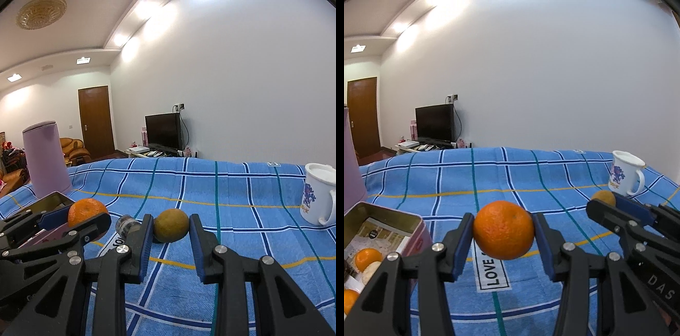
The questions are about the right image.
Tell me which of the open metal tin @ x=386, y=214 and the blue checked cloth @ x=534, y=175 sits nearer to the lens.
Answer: The open metal tin
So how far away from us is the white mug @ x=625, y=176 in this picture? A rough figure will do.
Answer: Around 31cm
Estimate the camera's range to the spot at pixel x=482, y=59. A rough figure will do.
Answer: Around 135cm
